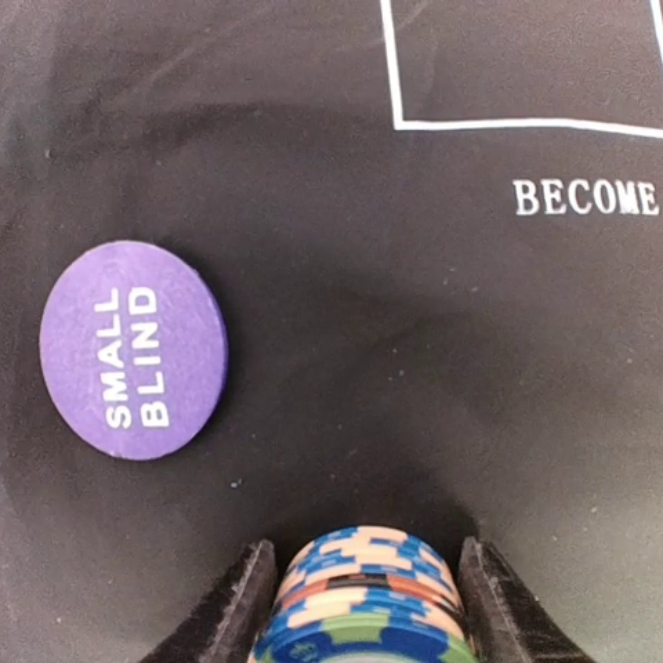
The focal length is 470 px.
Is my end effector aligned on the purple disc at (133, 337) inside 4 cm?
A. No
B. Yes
A.
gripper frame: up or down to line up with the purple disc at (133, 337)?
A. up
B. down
A.
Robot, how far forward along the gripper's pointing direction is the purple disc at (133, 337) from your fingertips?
1.8 cm
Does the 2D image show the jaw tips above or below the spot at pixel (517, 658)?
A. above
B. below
A.
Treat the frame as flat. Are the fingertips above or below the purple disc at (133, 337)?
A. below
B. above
A.
